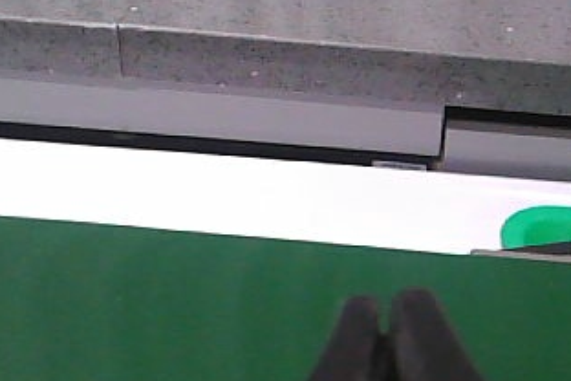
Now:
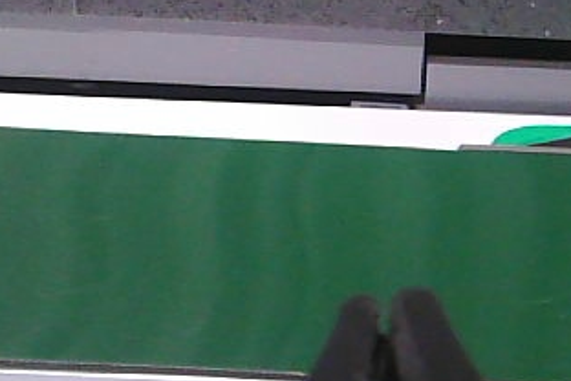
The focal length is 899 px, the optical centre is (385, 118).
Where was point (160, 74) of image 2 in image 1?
[195, 130]
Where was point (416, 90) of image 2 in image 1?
[435, 152]
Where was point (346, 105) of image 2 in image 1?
[368, 164]
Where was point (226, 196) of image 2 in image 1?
[259, 304]
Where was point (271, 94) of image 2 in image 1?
[298, 151]
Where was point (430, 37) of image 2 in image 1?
[450, 109]
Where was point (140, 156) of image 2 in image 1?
[182, 256]
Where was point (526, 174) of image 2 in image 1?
[530, 286]
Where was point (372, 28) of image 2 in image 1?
[395, 98]
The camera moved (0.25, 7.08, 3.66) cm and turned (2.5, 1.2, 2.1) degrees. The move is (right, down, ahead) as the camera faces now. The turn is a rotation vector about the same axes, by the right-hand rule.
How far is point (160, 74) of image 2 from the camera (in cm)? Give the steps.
Same point in image 1: (195, 130)
Lens distortion: small
Without the rotation = (195, 130) rotated by (-2.5, -1.2, -2.1) degrees = (176, 177)
Parallax in y = 177 − 74 = 103 px
Pixels from centre = 177 − 118 = 59 px
Depth = (focal length × move down − pixels from centre × move ahead) / parallax = (899 × 7.08 − 59 × 3.66) / 103 = (6364.92 − 215.94) / 103 = 6148.98 / 103 = 59.7 cm
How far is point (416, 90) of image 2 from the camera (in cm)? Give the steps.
Same point in image 1: (435, 152)
Lens distortion: small
Without the rotation = (435, 152) rotated by (-2.5, -1.2, -2.1) degrees = (418, 190)
Parallax in y = 190 − 90 = 100 px
Pixels from centre = 190 − 118 = 72 px
Depth = (focal length × move down − pixels from centre × move ahead) / parallax = (899 × 7.08 − 72 × 3.66) / 100 = (6364.92 − 263.52) / 100 = 6101.4 / 100 = 61.0 cm
